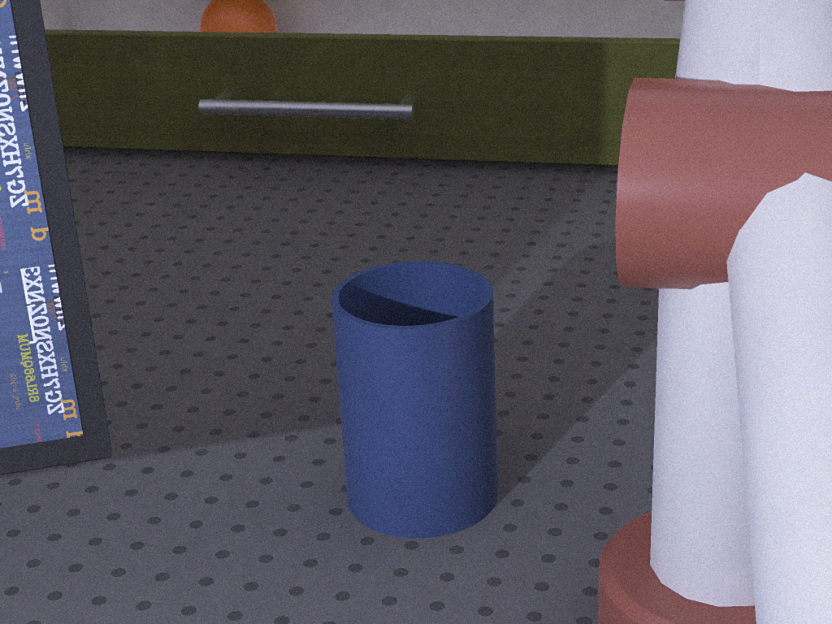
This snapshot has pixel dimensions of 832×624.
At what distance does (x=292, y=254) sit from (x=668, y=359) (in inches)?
18.38

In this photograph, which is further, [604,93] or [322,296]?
[604,93]

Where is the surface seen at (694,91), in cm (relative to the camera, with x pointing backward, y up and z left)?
(-46.1, 7.2, -9.1)

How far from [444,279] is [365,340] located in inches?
2.64

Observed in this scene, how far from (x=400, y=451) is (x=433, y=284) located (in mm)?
83

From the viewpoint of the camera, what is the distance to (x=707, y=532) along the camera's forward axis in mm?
507

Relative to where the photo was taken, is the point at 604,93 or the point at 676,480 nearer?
the point at 676,480

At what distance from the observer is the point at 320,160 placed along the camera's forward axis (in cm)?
109.1

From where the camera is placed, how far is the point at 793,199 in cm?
43.5

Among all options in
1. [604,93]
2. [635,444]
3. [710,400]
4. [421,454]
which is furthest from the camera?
[604,93]

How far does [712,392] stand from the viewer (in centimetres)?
48.3

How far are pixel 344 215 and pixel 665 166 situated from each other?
0.55 metres

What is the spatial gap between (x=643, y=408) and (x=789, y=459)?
0.33 metres

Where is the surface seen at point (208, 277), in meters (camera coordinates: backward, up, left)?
(-0.898, 0.022, 0.132)

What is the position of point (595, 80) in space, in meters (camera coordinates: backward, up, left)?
(-1.006, 0.165, -0.128)

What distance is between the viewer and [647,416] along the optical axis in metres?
0.71

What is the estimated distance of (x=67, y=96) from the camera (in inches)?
43.58

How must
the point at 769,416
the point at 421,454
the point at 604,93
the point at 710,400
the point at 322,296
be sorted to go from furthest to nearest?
the point at 604,93 → the point at 322,296 → the point at 421,454 → the point at 710,400 → the point at 769,416

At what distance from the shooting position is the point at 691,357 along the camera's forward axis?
18.98 inches

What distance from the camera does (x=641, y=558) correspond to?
54.7 cm

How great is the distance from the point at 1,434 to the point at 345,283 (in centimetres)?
17.6

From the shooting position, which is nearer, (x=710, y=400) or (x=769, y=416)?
(x=769, y=416)

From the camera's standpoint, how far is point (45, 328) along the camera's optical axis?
49.7cm
